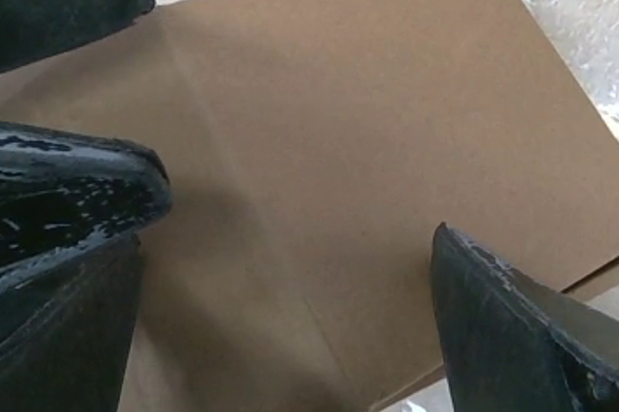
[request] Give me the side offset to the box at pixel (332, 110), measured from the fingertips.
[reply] 12 mm to the right
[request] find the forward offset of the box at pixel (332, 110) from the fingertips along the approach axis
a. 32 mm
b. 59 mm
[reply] a.
